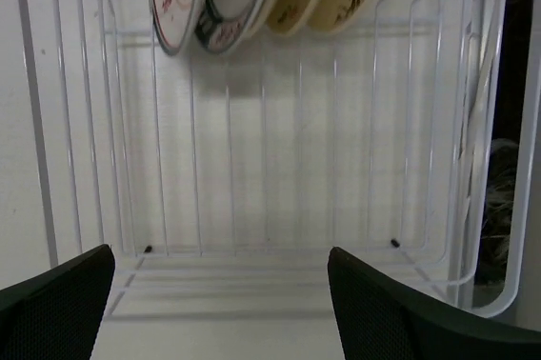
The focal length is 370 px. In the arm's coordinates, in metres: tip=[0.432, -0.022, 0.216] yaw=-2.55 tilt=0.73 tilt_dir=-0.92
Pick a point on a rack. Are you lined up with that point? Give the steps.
Rack: pixel (222, 171)
Going straight down, the gripper lands at: (241, 196)
Offset right in the image ≈ -0.018 m
Offset up in the image ≈ 0.023 m
Image right, in the arm's axes = (cos(yaw), sin(yaw)) = (cos(-2.55), sin(-2.55)) = (-0.830, -0.558)
Image up, in the arm's axes = (-sin(yaw), cos(yaw)) = (0.558, -0.830)
Move = offset right × image right + offset up × image up = -0.018 × (-0.830, -0.558) + 0.023 × (0.558, -0.830) = (0.028, -0.009) m
Target = tip + move = (0.432, -0.022) + (0.028, -0.009) = (0.460, -0.031) m
Distance to move = √(0.028² + (-0.009)²) = 0.029 m
Lined up (within 0.02 m)? 0.029 ≥ 0.02, so no
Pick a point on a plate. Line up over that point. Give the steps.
Plate: pixel (177, 26)
Going straight down, the gripper lands at: (241, 196)
Offset right in the image ≈ -0.039 m
Offset up in the image ≈ 0.123 m
Image right, in the arm's axes = (cos(yaw), sin(yaw)) = (cos(-2.55), sin(-2.55)) = (-0.830, -0.558)
Image up, in the arm's axes = (-sin(yaw), cos(yaw)) = (0.558, -0.830)
Move = offset right × image right + offset up × image up = -0.039 × (-0.830, -0.558) + 0.123 × (0.558, -0.830) = (0.101, -0.080) m
Target = tip + move = (0.432, -0.022) + (0.101, -0.080) = (0.533, -0.102) m
Distance to move = √(0.101² + (-0.080)²) = 0.129 m
Lined up to begin with (within 0.02 m)? 0.129 ≥ 0.02, so no
